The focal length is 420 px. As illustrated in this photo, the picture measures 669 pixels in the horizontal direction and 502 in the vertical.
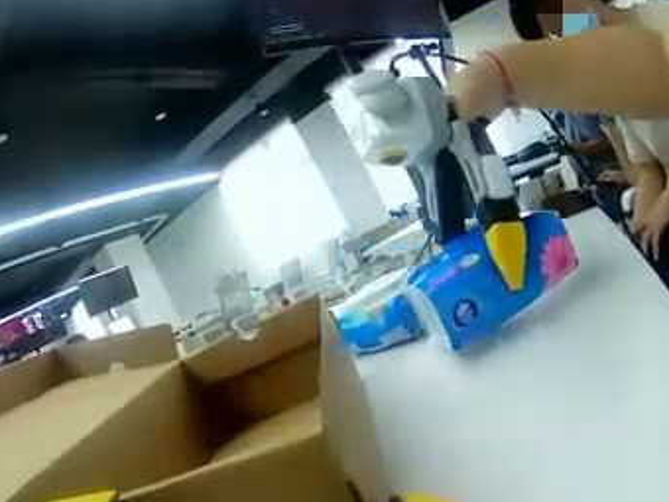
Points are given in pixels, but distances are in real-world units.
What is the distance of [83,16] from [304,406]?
258.6 cm

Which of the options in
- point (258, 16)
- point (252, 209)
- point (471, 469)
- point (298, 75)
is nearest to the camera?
point (471, 469)

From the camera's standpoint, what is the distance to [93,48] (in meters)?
2.17

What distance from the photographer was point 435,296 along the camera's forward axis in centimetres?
29.2

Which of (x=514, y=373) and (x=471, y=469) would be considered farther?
(x=514, y=373)

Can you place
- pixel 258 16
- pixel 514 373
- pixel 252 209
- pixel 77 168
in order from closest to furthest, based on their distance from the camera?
pixel 514 373 → pixel 258 16 → pixel 77 168 → pixel 252 209

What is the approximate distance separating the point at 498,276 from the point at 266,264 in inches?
200.98

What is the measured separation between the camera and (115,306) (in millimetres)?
3297

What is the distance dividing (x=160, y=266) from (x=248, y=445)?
19.801 feet

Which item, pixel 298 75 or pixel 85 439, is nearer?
pixel 85 439

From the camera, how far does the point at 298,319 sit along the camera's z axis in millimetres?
360

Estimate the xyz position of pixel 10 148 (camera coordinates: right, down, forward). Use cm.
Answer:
(-233.5, -89.7, 235.2)

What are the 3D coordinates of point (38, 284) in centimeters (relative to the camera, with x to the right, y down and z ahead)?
(-412.1, 33.8, 474.3)

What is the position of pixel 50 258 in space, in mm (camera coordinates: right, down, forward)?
(-3710, -20, 4555)

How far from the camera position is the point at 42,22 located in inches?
65.11

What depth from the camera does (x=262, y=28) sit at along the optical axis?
730 millimetres

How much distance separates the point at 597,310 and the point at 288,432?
27.9 cm

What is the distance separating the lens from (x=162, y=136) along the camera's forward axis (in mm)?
3995

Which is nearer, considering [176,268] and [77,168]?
[77,168]

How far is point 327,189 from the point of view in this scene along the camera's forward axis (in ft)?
16.48

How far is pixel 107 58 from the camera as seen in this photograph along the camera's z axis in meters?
2.36

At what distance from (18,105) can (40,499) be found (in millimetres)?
2967

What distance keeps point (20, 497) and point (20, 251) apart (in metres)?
5.36
